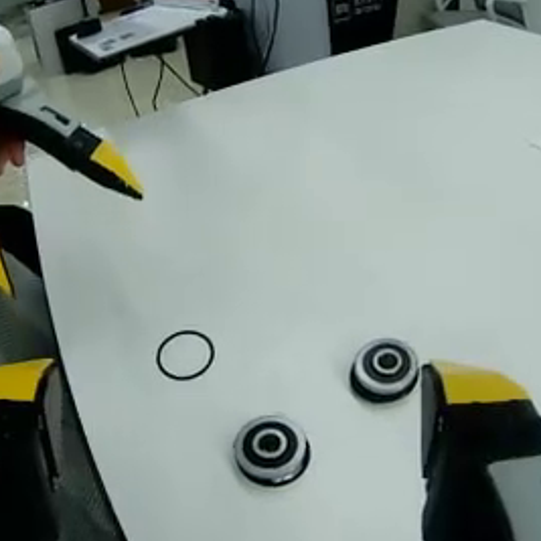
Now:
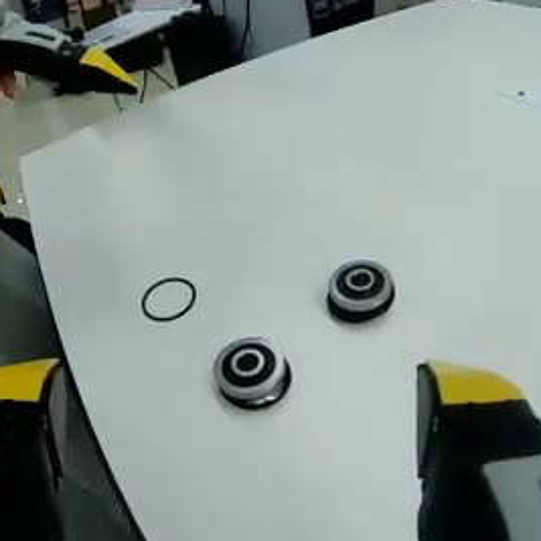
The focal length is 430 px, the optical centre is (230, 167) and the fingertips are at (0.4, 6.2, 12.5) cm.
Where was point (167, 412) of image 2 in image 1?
[182, 480]
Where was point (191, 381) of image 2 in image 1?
[207, 450]
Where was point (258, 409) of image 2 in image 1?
[276, 486]
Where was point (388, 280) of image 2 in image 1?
[413, 362]
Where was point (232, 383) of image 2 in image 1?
[252, 463]
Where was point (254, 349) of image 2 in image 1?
[276, 429]
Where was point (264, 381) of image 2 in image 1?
[285, 464]
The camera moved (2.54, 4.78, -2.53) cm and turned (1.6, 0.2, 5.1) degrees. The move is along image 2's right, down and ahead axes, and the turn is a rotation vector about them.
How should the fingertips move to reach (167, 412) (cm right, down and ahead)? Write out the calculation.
In image 1: (182, 480)
Lens distortion: too large to triangulate
Estimated depth ≈ 22.7 cm
Right of the camera ≈ -3.8 cm
Down from the camera ≈ 14.8 cm
From the fingertips = (right, down, depth) - fingertips = (-3.8, 14.8, 22.7) - (0.4, 6.2, 12.5) = (-4.2, 8.6, 10.2) cm
Between the fingers? no
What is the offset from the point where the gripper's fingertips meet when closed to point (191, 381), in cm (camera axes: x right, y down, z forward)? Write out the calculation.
In image 1: (207, 450)
Lens distortion: too large to triangulate
Estimated depth ≈ 24.3 cm
Right of the camera ≈ -2.5 cm
Down from the camera ≈ 13.4 cm
From the fingertips = (right, down, depth) - fingertips = (-2.5, 13.4, 24.3) - (0.4, 6.2, 12.5) = (-2.9, 7.2, 11.8) cm
Between the fingers? no
